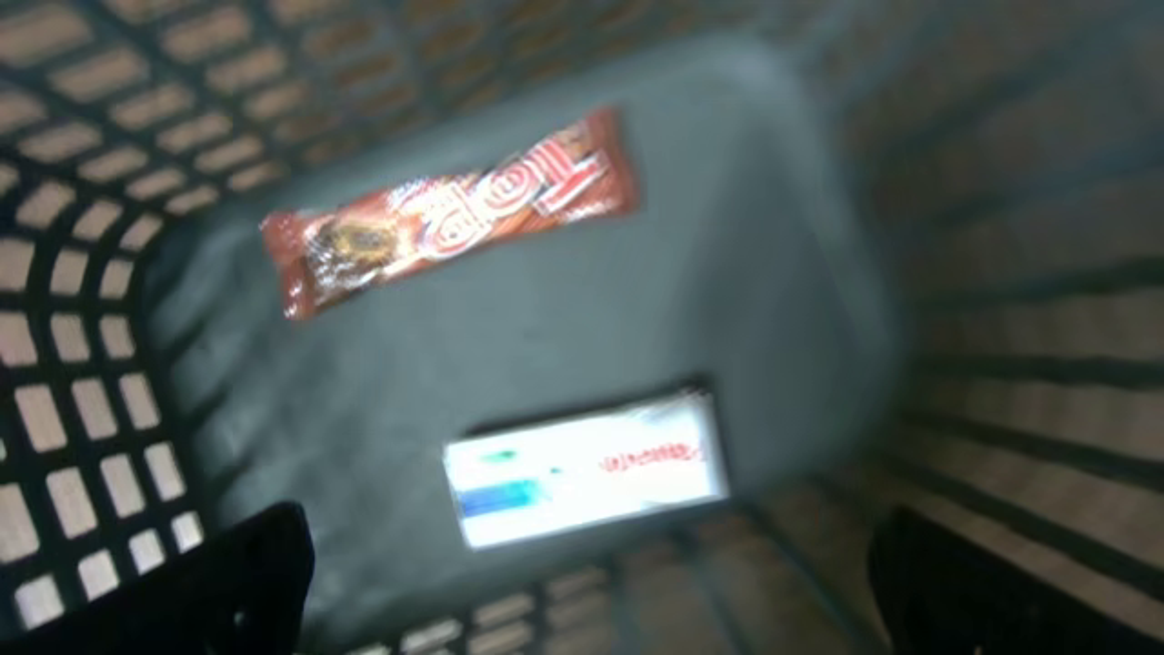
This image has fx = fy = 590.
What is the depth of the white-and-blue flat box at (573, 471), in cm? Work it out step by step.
Actual size ≈ 13.3 cm
Opposite edges: (455, 497), (717, 441)
Size in pixels = √((717 − 455)² + (497 − 441)²) = 268 px
Distance = focal length × actual size ÷ size in pixels = 590 × 13.3 ÷ 268 = 29.3 cm
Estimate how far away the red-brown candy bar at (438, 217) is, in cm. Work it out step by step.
Actual size ≈ 19.4 cm
Opposite edges: (279, 269), (630, 156)
Size in pixels = √((630 − 279)² + (269 − 156)²) = 369 px
Distance = focal length × actual size ÷ size in pixels = 590 × 19.4 ÷ 369 = 31.0 cm
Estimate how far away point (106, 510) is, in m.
0.250
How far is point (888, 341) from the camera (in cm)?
30.3
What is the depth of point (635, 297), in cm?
31.2
